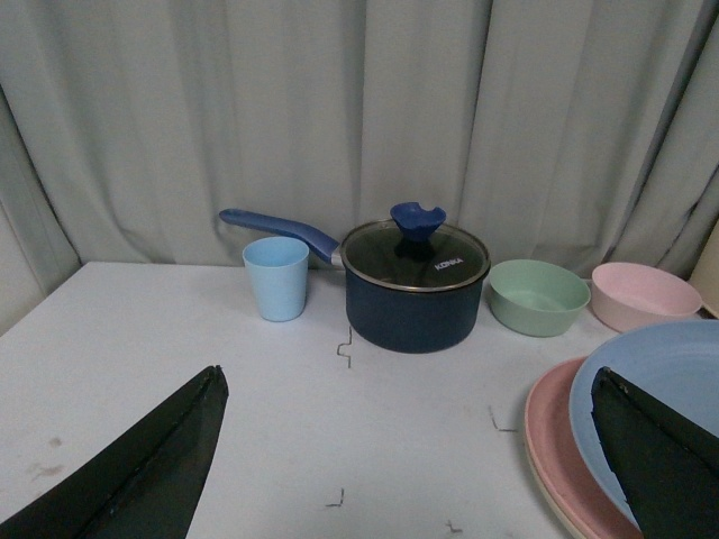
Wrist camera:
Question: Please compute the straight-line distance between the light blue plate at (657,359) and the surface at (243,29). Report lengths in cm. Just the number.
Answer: 51.9

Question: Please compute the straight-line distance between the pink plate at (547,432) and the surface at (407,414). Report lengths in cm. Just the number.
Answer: 12.4

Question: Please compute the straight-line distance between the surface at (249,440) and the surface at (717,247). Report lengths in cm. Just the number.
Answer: 60.2

